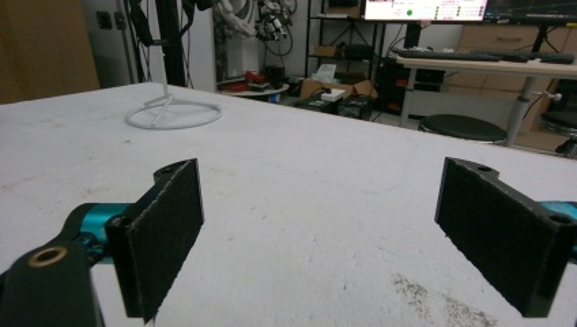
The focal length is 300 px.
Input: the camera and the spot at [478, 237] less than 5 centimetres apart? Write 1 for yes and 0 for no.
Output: 0
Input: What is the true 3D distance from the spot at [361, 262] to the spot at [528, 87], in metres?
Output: Around 1.730 metres
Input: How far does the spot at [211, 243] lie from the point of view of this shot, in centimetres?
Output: Around 19.6 centimetres
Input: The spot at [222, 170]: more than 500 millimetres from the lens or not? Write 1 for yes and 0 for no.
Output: 0
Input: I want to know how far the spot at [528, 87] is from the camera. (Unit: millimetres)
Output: Around 1427 millimetres
